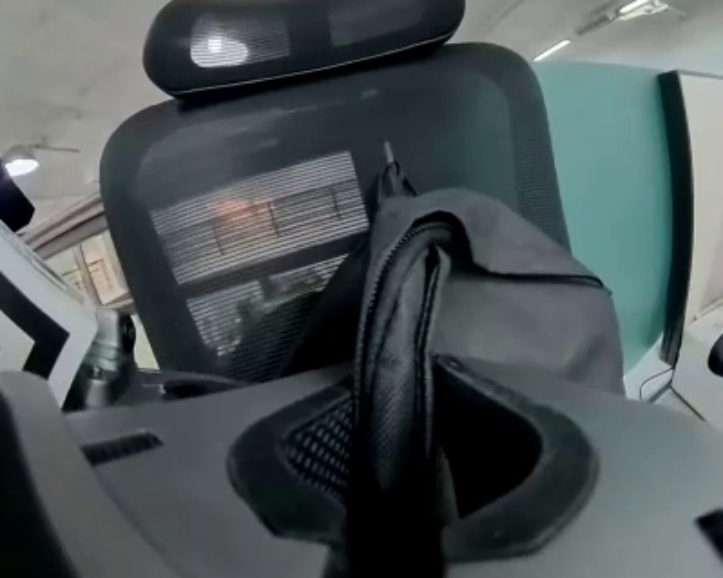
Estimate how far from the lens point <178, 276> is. 26 cm.
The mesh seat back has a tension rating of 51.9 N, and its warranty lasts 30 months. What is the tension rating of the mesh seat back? The mesh seat back's tension rating is 51.9 N.
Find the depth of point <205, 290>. 27 cm.
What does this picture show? It shows a grey and black bag in front of a mesh-backed office chair in an indoor room, seen from a gripper-mounted camera.
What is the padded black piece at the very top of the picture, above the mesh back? A headrest
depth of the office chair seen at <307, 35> 23 cm.
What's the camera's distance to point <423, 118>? 25 cm.
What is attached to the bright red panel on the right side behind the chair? The panel on the right behind the chair is teal green, not red, and nothing is clearly attached to it.
